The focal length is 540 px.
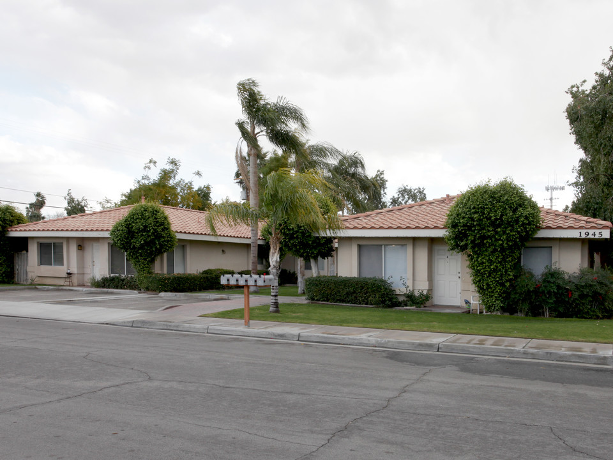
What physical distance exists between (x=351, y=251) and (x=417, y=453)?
14860mm

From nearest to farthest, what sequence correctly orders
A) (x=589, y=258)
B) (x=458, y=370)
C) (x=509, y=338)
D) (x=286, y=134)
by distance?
1. (x=458, y=370)
2. (x=509, y=338)
3. (x=589, y=258)
4. (x=286, y=134)

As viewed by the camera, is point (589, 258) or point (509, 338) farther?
point (589, 258)

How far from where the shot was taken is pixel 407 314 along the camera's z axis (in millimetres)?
16106

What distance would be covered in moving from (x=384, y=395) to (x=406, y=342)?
405 centimetres

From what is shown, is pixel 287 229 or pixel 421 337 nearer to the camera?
pixel 421 337

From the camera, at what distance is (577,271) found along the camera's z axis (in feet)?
54.4

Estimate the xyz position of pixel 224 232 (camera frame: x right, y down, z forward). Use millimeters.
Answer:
(-4568, 122, 30078)

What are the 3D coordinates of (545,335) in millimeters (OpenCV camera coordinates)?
(5144, 2272, 11568)

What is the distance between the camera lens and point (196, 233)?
2665 centimetres

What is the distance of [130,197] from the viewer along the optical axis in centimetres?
4907

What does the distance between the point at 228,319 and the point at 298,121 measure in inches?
450

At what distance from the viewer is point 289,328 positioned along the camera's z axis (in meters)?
12.9

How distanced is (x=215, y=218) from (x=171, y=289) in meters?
8.59

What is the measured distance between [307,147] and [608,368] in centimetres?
2048

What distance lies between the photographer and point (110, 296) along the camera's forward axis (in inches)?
897

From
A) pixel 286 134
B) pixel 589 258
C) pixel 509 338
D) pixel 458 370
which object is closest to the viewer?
pixel 458 370

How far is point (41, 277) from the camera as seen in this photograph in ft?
92.2

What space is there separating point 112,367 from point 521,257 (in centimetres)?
1340

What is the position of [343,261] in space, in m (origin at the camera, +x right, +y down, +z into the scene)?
(1.38, 1.17, 19.91)

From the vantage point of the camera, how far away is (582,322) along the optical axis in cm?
1409

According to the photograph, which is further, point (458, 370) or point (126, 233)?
point (126, 233)

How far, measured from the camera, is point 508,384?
775 centimetres
